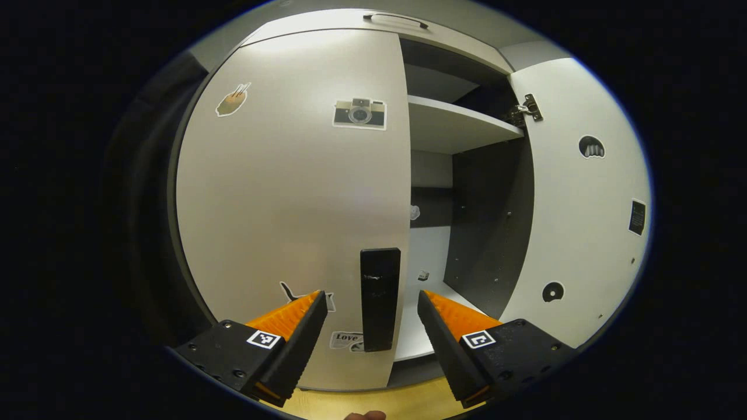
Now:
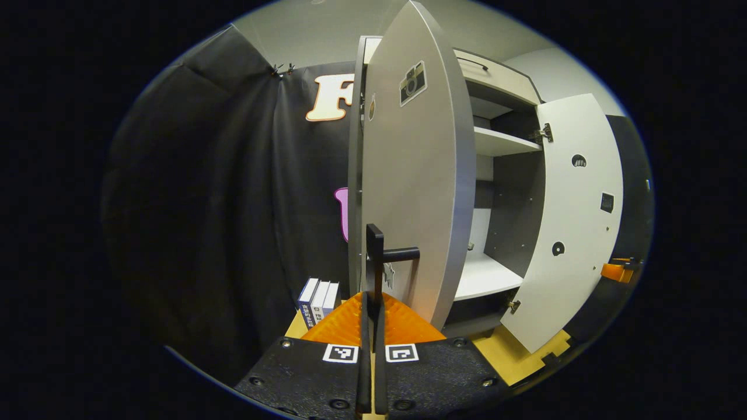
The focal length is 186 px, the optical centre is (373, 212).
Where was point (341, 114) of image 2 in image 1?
hidden
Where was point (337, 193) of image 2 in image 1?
hidden
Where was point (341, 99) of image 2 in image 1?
hidden
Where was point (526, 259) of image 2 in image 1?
[502, 301]
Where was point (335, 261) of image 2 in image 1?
hidden
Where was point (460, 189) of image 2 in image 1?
moved
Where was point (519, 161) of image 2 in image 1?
[488, 157]
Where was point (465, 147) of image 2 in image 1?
moved
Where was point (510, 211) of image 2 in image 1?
[479, 230]
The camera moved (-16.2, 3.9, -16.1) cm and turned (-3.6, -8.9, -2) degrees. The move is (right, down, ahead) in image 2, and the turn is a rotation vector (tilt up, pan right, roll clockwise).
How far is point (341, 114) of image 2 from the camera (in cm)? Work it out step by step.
In image 1: hidden, so can't triangulate
Depth ≈ 65.8 cm
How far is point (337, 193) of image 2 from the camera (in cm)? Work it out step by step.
In image 1: hidden, so can't triangulate
Depth ≈ 73.4 cm
